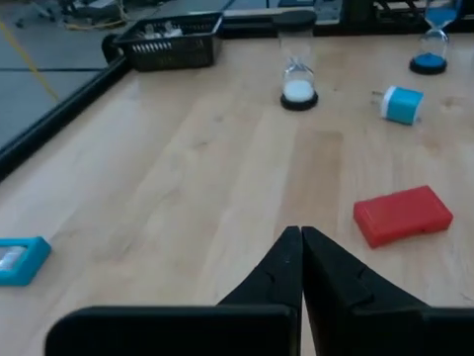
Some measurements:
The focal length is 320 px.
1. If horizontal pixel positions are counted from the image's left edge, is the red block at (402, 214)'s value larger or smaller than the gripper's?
larger
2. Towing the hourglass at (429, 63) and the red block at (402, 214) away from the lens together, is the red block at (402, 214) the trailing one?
yes
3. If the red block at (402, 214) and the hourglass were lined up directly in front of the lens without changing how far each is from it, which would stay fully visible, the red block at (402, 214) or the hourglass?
the red block
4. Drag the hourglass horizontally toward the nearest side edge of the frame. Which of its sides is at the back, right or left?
left
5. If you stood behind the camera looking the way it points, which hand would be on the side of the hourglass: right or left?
right
